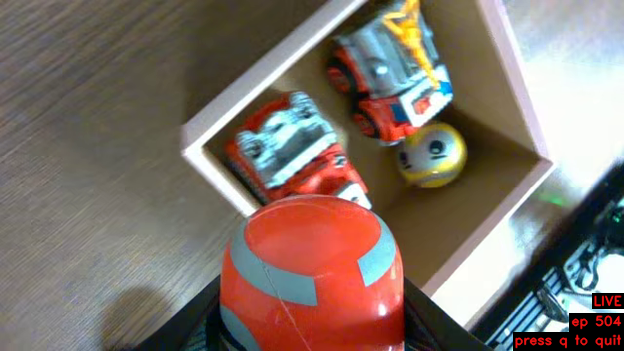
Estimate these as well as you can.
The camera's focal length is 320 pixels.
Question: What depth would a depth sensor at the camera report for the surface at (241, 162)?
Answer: around 20.4 cm

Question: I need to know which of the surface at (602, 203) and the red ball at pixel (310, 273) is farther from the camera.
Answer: the surface at (602, 203)

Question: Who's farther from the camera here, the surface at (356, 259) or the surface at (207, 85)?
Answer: the surface at (207, 85)

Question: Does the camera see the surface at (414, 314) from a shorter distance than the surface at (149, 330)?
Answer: yes

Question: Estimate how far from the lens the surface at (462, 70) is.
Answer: around 23.9 cm

